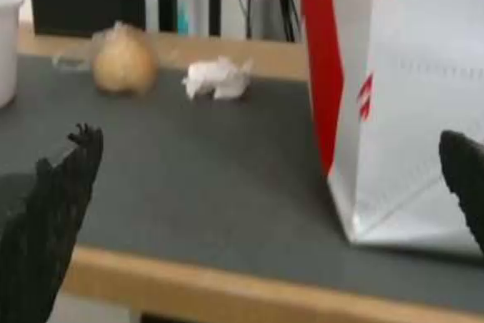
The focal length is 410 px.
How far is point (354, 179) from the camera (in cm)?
29.2
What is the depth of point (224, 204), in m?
0.343
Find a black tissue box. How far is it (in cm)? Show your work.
Pixel: (87, 2)
Endpoints: (32, 4), (144, 4)
Size in the image = 144 - 32 = 112 px
Real size ≈ 22.8 cm
Depth = focal length * real size / size in the image = 410 * 22.8 / 112 = 83.5 cm
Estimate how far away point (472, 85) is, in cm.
25.6
